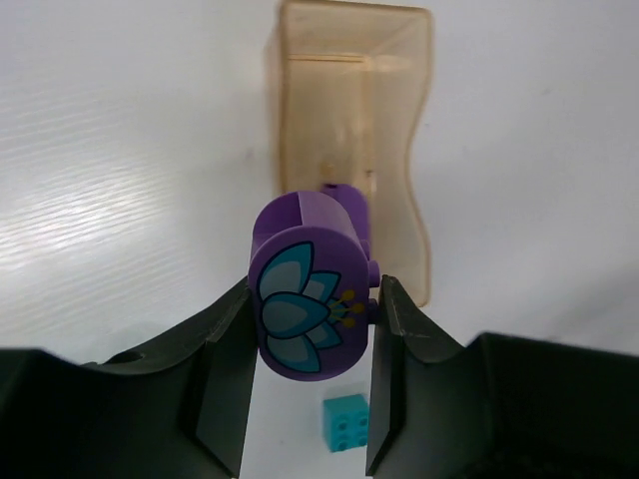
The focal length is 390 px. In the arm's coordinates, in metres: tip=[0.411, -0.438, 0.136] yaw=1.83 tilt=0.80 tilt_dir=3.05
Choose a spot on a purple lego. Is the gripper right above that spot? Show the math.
Purple lego: at (314, 273)
Going straight down, the gripper lands at: (303, 286)
Offset right in the image ≈ -0.006 m, after correcting for the viewing angle (in raw pixels, the point is right of the landing spot)
Offset up in the image ≈ 0.012 m
Image right, in the arm's axes = (cos(yaw), sin(yaw)) = (cos(1.83), sin(1.83)) = (-0.256, 0.967)
Image up, in the arm's axes = (-sin(yaw), cos(yaw)) = (-0.967, -0.256)
Move = offset right · image right + offset up · image up = -0.006 · (-0.256, 0.967) + 0.012 · (-0.967, -0.256) = (-0.010, -0.009) m
Target = tip + move = (0.411, -0.438) + (-0.010, -0.009) = (0.401, -0.447) m
Distance to move = √((-0.010)² + (-0.009)²) = 0.013 m
Lined up (within 0.02 m)? 0.013 < 0.02, so yes
